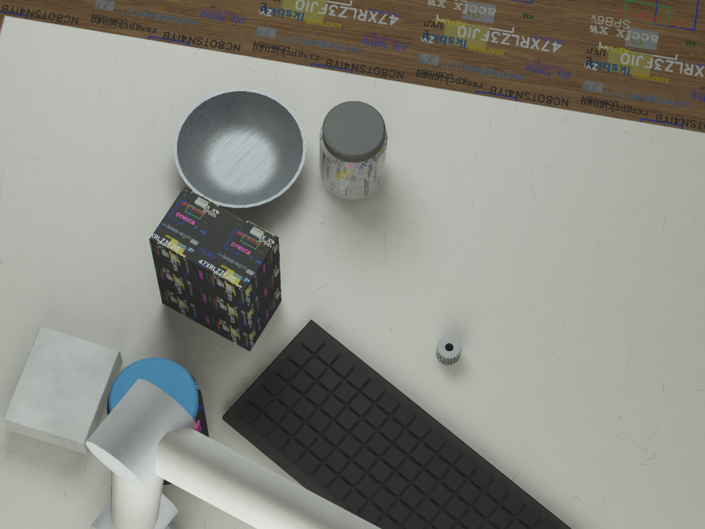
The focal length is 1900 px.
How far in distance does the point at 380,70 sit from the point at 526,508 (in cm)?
104.4

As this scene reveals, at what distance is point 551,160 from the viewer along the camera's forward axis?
1931 mm

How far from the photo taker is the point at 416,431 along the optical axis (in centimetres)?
180.2

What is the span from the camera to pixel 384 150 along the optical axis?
72.57 inches

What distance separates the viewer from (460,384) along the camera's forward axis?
6.033ft

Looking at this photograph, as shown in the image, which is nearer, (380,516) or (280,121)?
(380,516)

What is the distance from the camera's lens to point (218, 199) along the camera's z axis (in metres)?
1.887

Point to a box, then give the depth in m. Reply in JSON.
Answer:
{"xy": [62, 389], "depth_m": 1.794}

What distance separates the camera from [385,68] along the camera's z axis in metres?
2.686

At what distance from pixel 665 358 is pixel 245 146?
0.470 meters

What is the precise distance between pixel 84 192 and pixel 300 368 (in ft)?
0.950

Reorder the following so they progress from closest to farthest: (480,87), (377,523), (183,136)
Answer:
1. (377,523)
2. (183,136)
3. (480,87)

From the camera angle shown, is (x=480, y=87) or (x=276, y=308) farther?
(x=480, y=87)

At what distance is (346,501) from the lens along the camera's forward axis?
5.825 feet

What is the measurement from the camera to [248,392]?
1.817 metres

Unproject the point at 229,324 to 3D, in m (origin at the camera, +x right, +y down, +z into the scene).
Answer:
(-0.117, 0.057, 1.806)

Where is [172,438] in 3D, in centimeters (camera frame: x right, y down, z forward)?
(-12.3, 11.9, 129.7)

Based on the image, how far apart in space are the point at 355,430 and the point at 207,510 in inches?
6.23
